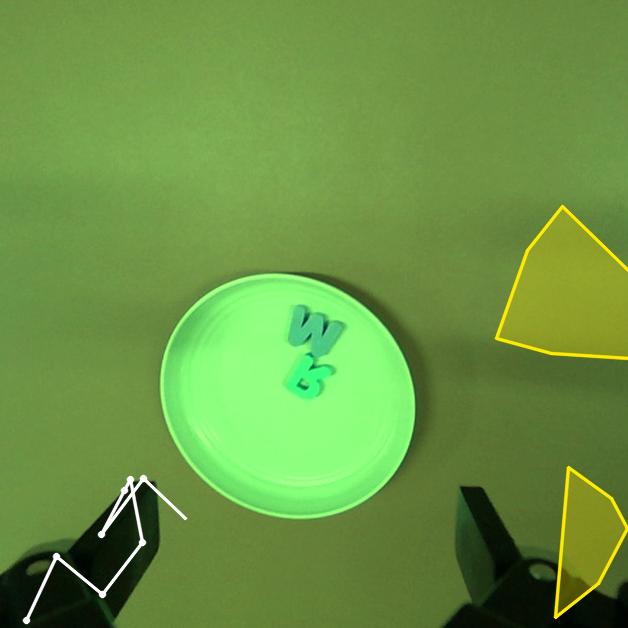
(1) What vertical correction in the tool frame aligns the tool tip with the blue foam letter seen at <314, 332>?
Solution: 3.3 cm up.
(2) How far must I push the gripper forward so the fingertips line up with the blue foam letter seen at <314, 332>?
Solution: Roughly 22.3 cm.
